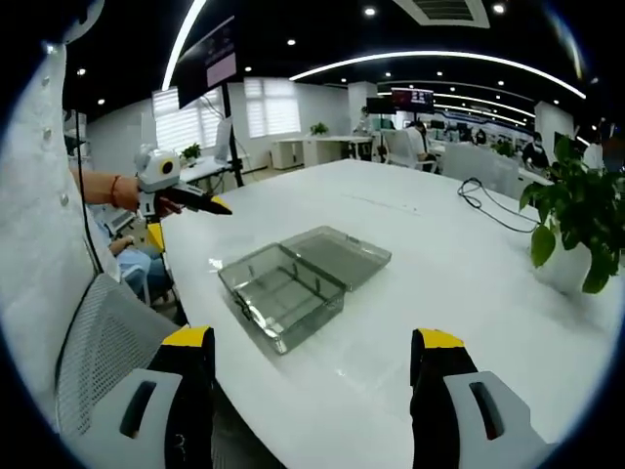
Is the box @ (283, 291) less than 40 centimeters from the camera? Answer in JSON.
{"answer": true}
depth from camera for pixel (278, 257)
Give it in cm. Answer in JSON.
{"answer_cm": 35.9}
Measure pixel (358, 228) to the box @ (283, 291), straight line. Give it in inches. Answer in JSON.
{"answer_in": 9.7}
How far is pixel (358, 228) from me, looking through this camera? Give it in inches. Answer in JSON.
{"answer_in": 18.7}
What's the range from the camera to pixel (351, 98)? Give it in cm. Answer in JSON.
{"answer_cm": 512.6}
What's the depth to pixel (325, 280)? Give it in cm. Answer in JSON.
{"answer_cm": 28.3}
